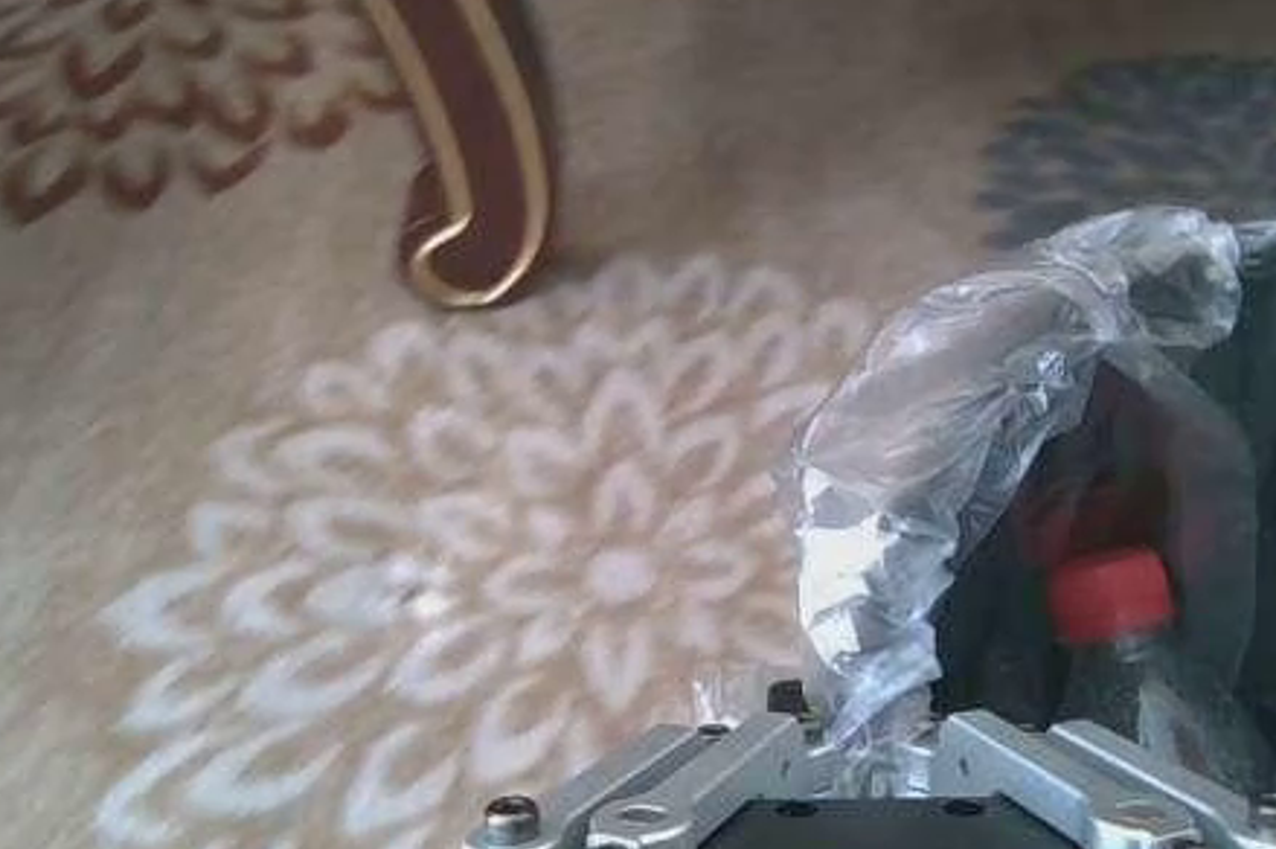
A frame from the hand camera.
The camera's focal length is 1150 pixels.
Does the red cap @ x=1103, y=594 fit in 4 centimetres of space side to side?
Yes
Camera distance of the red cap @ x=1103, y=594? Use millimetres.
About 206 millimetres from the camera.
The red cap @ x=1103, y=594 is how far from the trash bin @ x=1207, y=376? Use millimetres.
The distance is about 45 millimetres.
